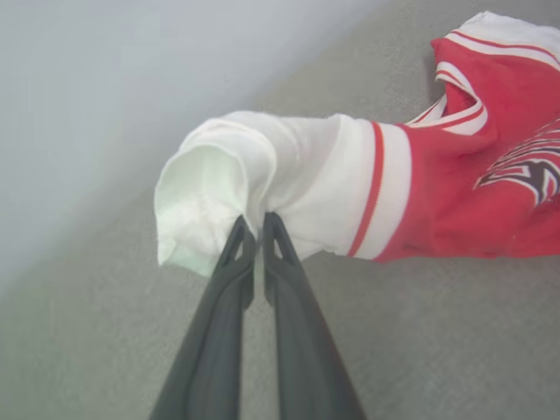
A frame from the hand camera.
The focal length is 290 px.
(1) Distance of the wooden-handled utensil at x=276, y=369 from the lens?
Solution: There isn't a wooden-handled utensil in this view.
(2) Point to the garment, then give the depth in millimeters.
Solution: x=482, y=193, 182 mm
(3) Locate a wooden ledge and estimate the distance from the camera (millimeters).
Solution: The camera can't see the wooden ledge from here.
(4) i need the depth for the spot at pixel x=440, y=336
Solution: From where the picture was taken, the spot at pixel x=440, y=336 is about 195 mm away.
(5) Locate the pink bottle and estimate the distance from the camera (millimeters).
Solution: This photo doesn't show any pink bottle.
